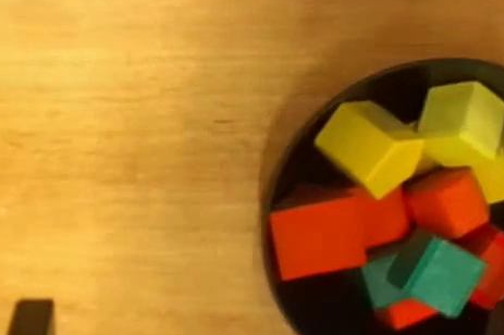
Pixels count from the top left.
camera range to the green block at column 438, row 271 (inches):
16.1
the green block at column 438, row 271 width, estimated (inches):
1.6
width of the yellow block at column 365, row 140 (inches):
2.0
